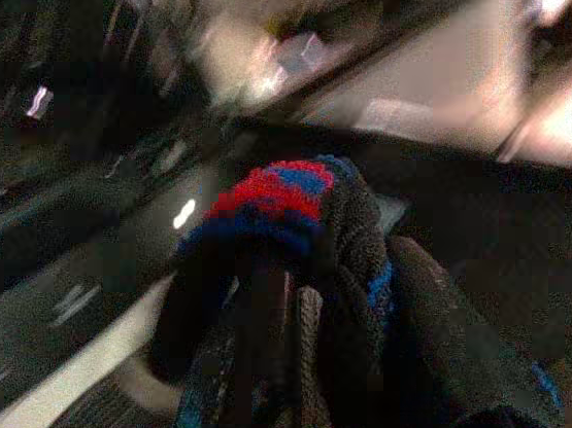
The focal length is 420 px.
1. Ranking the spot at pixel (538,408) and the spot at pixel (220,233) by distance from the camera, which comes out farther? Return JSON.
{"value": "spot at pixel (220,233)"}
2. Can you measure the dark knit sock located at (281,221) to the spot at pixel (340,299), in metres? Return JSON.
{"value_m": 0.02}
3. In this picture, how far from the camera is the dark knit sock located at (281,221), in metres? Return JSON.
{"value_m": 0.08}
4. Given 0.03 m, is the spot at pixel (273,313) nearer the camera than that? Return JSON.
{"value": false}
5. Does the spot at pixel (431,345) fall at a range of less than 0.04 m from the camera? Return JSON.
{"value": false}
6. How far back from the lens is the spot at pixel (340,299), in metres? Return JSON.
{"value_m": 0.07}
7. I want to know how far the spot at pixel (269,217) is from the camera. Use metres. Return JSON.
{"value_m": 0.08}
